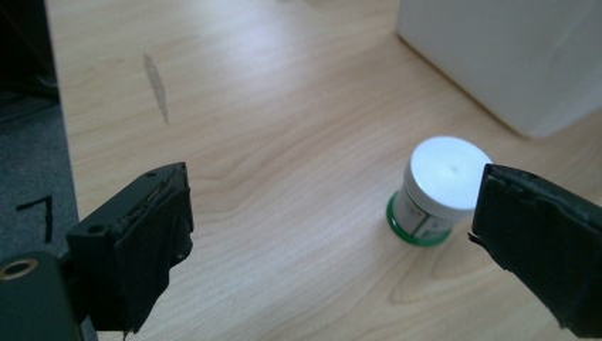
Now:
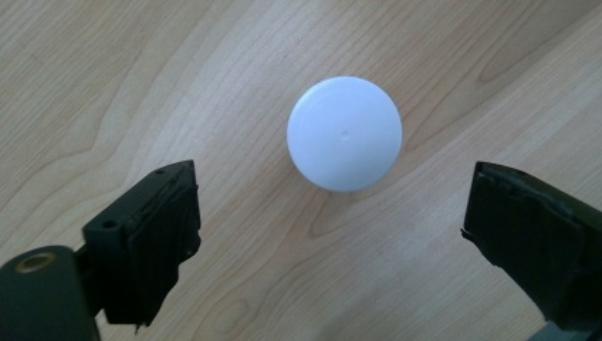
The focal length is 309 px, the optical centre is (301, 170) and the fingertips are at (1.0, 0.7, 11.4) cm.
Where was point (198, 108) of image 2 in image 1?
[315, 172]
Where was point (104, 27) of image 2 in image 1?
[268, 114]
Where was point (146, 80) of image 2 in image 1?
[284, 147]
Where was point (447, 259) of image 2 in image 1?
out of view
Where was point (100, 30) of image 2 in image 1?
[265, 115]
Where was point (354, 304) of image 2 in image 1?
out of view
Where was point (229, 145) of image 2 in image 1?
[332, 203]
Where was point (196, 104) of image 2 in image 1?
[315, 169]
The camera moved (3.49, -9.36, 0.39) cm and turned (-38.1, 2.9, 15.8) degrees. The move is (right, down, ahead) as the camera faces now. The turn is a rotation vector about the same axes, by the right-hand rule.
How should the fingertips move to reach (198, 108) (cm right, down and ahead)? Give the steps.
In image 1: (315, 172)
Lens distortion: small
With the camera's turn undone = (315, 172) rotated by (38.1, -2.9, -15.8) degrees = (266, -69)
Disparity in y = -69 - 108 = -177 px
Pixels from centre = -69 - 170 = -239 px
Depth = (focal length × move down - pixels from centre × move ahead) / disparity = (309 × (-9.36) - (-239) × 0.39) / (-177) = (-2892.24 - (-93.21)) / (-177) = -2799.03 / (-177) = 15.8 cm
Right of the camera = (x - centre x) × depth / focal length = (198 - 301) × 15.8 / 309 = -5.3 cm
Down from the camera = (y - centre y) × depth / focal length = (108 - 170) × 15.8 / 309 = -3.2 cm
From the fingertips = (right, down, depth) - fingertips = (-5.3, -3.2, 15.8) - (1.0, 0.7, 11.4) = (-6.3, -3.9, 4.4) cm
Between the fingers? no
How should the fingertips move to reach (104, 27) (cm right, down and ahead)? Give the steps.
In image 1: (268, 114)
Lens distortion: small
With the camera's turn undone = (268, 114) rotated by (38.1, -2.9, -15.8) degrees = (174, -152)
Disparity in y = -152 - 27 = -179 px
Pixels from centre = -152 - 170 = -322 px
Depth = (focal length × move down - pixels from centre × move ahead) / disparity = (309 × (-9.36) - (-322) × 0.39) / (-179) = (-2892.24 - (-125.58)) / (-179) = -2766.66 / (-179) = 15.5 cm
Right of the camera = (x - centre x) × depth / focal length = (104 - 301) × 15.5 / 309 = -9.9 cm
Down from the camera = (y - centre y) × depth / focal length = (27 - 170) × 15.5 / 309 = -7.2 cm
From the fingertips = (right, down, depth) - fingertips = (-9.9, -7.2, 15.5) - (1.0, 0.7, 11.4) = (-10.9, -7.9, 4.1) cm
Between the fingers? no
